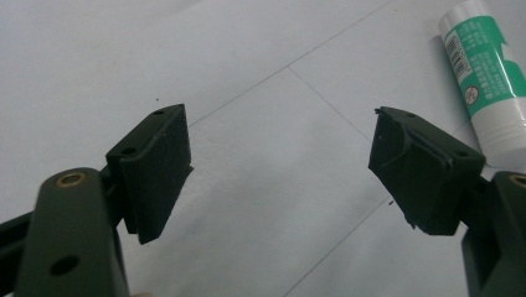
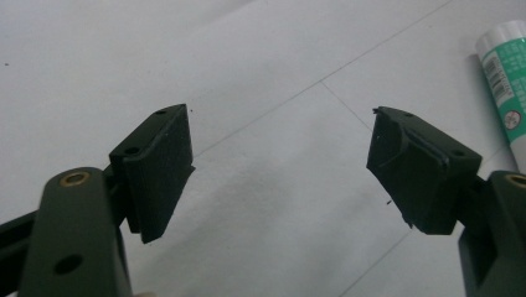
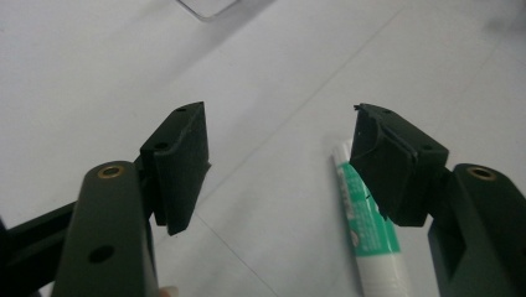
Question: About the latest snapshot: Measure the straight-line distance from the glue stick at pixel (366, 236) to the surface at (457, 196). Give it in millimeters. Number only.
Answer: 93

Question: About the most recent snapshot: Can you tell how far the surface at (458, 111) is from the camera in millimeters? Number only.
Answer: 224

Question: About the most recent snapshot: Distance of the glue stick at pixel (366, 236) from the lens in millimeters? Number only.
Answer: 153

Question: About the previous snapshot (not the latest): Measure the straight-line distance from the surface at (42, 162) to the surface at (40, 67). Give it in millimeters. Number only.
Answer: 71

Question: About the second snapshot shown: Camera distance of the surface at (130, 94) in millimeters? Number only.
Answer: 162

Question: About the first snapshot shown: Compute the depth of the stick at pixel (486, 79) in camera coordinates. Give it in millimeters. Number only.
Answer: 133

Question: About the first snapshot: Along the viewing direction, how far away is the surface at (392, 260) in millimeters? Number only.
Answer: 115

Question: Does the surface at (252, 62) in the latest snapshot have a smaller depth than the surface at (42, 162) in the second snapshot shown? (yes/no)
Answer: No.

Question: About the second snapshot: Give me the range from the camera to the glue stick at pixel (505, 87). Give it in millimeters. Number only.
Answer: 142

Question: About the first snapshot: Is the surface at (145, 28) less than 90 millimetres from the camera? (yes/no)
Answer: No.

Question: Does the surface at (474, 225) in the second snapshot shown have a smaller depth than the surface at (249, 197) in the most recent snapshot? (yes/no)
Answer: Yes.

